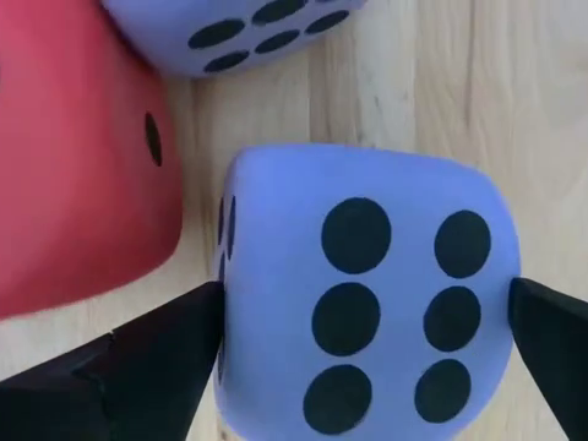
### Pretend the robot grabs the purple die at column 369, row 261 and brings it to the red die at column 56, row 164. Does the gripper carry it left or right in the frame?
left

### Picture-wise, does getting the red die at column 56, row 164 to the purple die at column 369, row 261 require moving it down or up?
down

